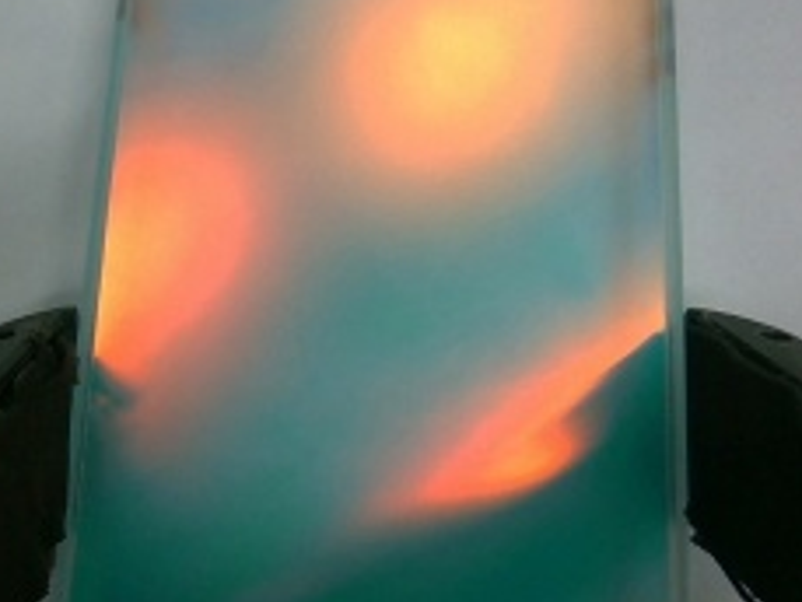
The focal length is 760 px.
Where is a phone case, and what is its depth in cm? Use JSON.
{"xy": [379, 540], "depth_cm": 8.1}
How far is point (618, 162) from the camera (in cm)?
8.9
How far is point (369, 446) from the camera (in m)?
0.082
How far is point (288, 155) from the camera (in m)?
0.088
